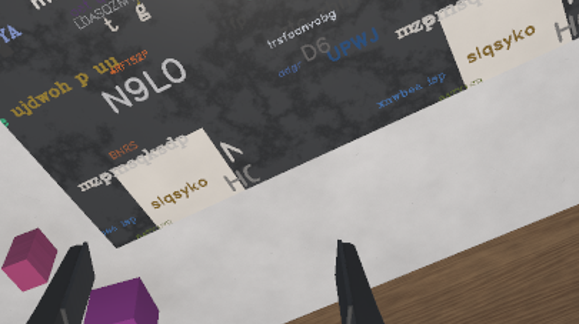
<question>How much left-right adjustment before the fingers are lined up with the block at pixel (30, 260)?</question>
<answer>17 centimetres to the left, more or less.</answer>
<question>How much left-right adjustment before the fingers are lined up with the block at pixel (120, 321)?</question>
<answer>11 centimetres to the left, more or less.</answer>
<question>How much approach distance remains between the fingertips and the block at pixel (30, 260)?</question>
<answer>It's 25 centimetres.</answer>
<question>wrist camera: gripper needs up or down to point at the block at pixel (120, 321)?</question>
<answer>Camera frame says down.</answer>
